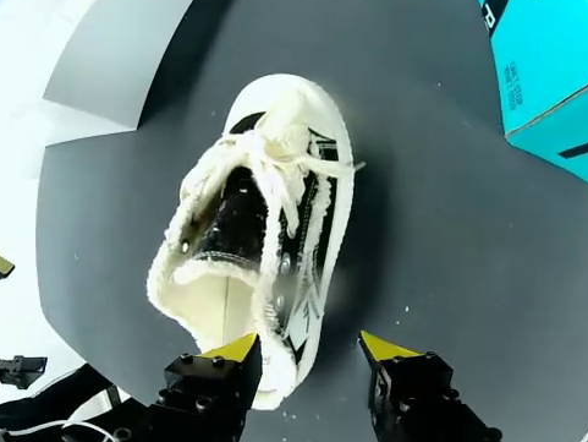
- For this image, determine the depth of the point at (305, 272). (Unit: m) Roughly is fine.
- 0.15 m
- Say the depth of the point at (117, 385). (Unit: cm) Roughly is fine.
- 28 cm
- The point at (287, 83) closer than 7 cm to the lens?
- nope
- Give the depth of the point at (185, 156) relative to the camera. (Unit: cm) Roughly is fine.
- 24 cm
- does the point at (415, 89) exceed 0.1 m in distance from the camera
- yep
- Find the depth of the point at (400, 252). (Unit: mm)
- 188 mm
